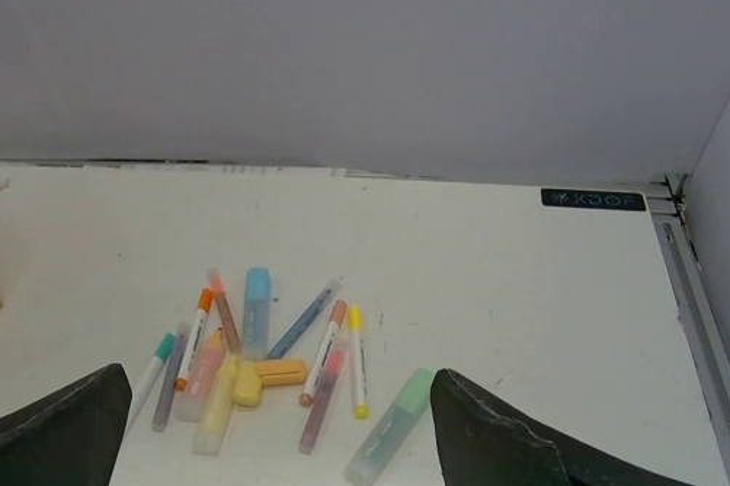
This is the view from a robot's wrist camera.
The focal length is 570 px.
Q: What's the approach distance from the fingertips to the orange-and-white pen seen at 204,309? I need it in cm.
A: 29.5 centimetres
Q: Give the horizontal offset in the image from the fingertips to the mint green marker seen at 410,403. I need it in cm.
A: right by 9.5 centimetres
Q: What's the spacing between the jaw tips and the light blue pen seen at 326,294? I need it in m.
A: 0.440 metres
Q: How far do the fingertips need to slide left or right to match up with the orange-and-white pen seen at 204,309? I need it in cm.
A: left by 9.7 centimetres
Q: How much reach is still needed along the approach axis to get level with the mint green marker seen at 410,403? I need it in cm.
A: 16.5 centimetres
